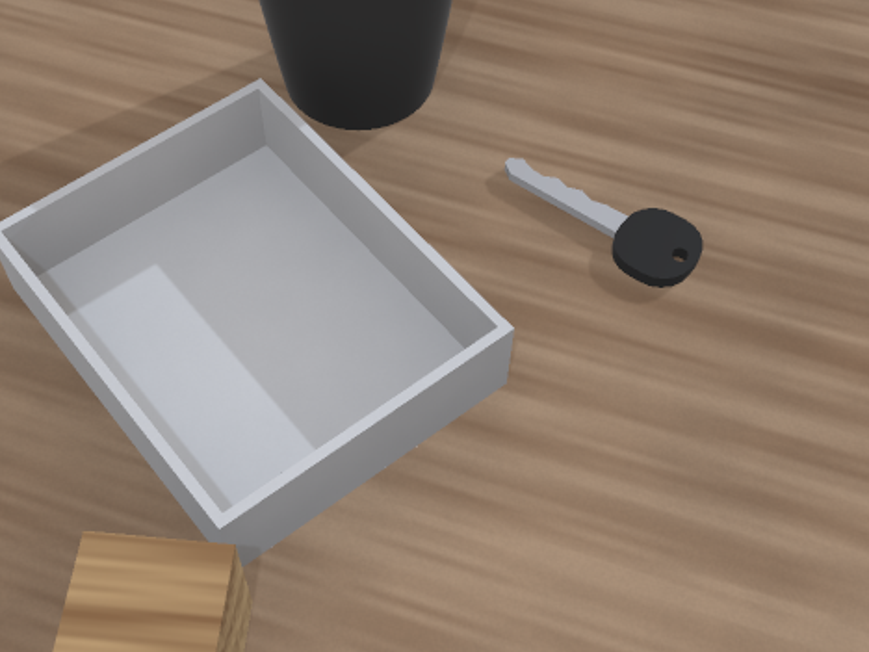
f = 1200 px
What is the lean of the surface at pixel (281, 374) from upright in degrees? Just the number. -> 90
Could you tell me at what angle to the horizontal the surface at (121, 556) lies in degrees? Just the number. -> 0
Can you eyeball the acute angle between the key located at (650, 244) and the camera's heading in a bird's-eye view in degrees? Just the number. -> 55
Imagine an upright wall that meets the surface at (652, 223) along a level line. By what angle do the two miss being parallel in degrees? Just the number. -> 90
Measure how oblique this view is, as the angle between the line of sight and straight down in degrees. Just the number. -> 34
